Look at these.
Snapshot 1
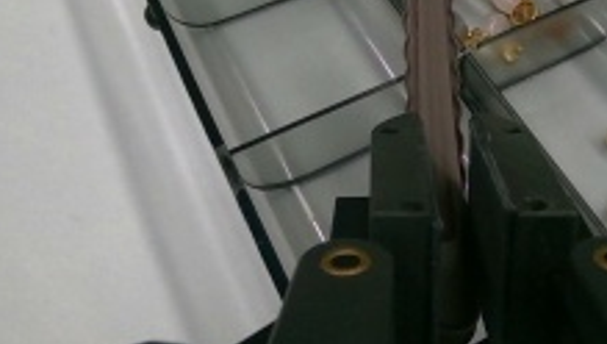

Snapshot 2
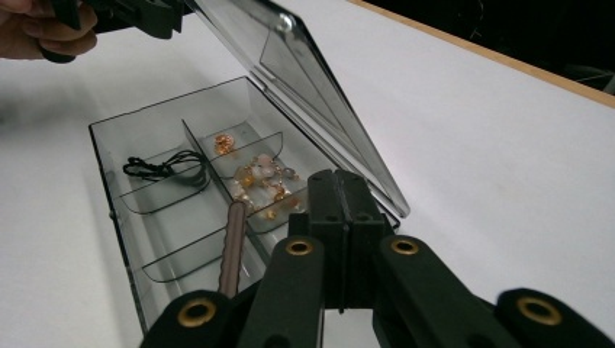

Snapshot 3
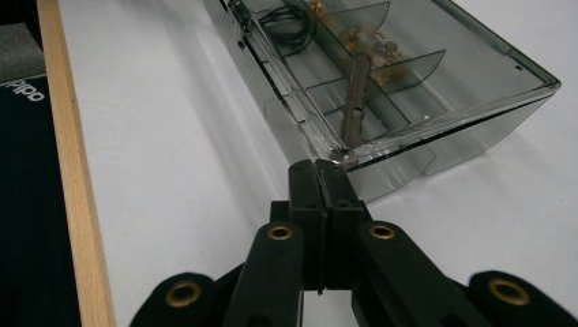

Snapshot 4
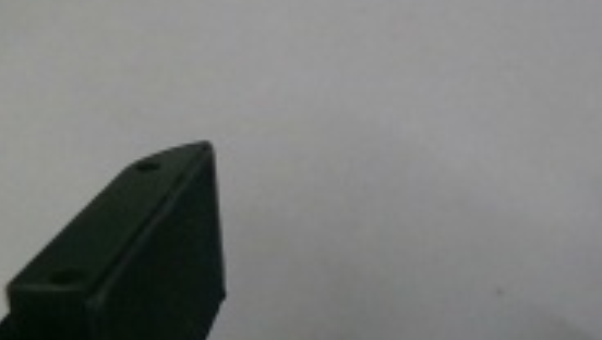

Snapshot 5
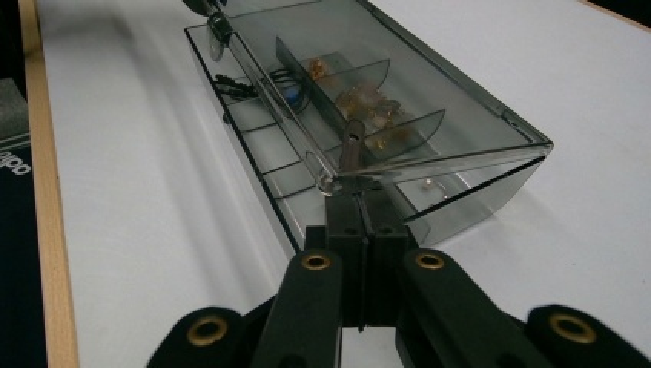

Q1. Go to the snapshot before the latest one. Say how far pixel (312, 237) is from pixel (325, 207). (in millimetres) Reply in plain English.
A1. Approximately 7 mm.

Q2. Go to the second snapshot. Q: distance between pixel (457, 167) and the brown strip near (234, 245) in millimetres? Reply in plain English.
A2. They're about 182 mm apart.

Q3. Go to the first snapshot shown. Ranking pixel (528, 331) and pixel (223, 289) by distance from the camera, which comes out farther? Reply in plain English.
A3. It would be pixel (223, 289).

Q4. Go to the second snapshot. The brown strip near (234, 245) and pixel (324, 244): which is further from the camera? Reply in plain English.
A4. The brown strip near (234, 245), by depth.

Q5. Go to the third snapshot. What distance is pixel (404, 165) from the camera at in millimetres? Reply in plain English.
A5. Around 126 mm.

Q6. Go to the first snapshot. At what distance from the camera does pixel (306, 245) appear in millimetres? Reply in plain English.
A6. Depth: 145 mm.

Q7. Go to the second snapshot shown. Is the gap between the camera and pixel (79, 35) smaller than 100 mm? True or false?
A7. false

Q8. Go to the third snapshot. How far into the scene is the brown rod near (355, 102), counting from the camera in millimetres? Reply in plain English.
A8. 157 mm, roughly.

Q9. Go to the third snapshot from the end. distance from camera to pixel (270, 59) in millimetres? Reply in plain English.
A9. About 136 mm from the camera.

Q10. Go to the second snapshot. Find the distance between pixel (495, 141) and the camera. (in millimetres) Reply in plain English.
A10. Depth: 271 mm.

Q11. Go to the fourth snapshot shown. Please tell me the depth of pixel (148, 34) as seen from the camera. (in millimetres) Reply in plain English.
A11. 161 mm from the camera.

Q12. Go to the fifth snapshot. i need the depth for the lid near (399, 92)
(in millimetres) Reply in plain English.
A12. The lid near (399, 92) sits about 230 mm away.

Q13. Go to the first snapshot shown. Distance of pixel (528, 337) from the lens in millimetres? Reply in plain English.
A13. Somewhere near 71 mm.

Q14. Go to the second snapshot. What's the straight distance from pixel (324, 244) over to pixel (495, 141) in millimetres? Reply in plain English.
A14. About 255 mm, straight-line.

